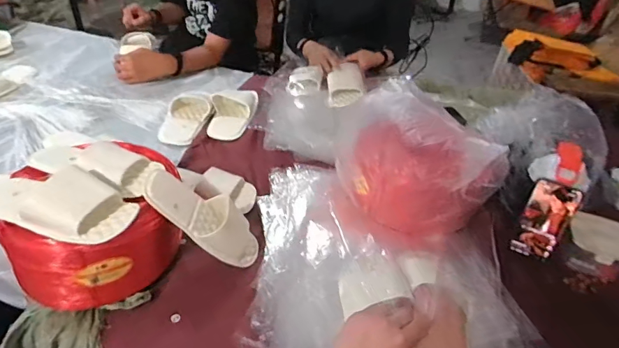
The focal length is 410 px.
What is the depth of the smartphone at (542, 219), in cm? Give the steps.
Opposite edges: (561, 184), (529, 255)
Actual span across the view ≈ 14.1 cm
Span in pixels = √((561 − 529)² + (255 − 184)²) = 78 px
Distance from the camera = focal length × actual span ÷ span in pixels = 410 × 14.1 ÷ 78 = 74.1 cm
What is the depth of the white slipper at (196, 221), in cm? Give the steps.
Opposite edges: (153, 171), (257, 258)
Actual span across the view ≈ 22.1 cm
Span in pixels = √((257 − 153)² + (258 − 171)²) = 136 px
Distance from the camera = focal length × actual span ÷ span in pixels = 410 × 22.1 ÷ 136 = 66.6 cm
